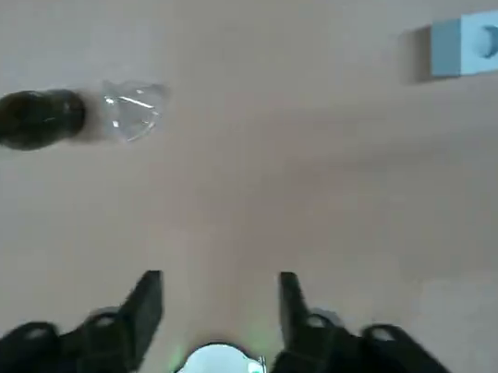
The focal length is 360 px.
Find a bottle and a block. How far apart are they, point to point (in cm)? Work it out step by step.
Bottle: pixel (27, 120), depth ≈ 48.3 cm
Block: pixel (474, 43), depth ≈ 56.0 cm
Gap in the image plane ≈ 67.1 cm
Depth gap = 56.0 - 48.3 = 7.7 cm
Straight-line distance = √(gap in the image plane² + depth gap²) = √(67.1² + 7.7²) = 67.5 cm
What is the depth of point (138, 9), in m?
0.601
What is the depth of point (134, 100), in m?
0.636
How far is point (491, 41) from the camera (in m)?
0.572
